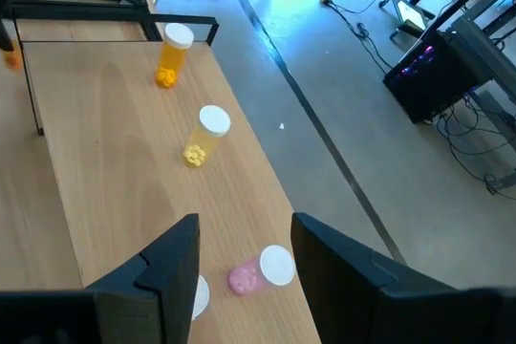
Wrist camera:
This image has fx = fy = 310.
(1) Turn this picture through a half turn: is the yellow bottle seen at (178,32) then on the right or left of it?
a. right b. left
Solution: a.
(2) Moving a pointer leftward across the image, is the yellow bottle seen at (178,32) reached after the pink bottle seen at (268,271)?
a. no b. yes
Solution: b.
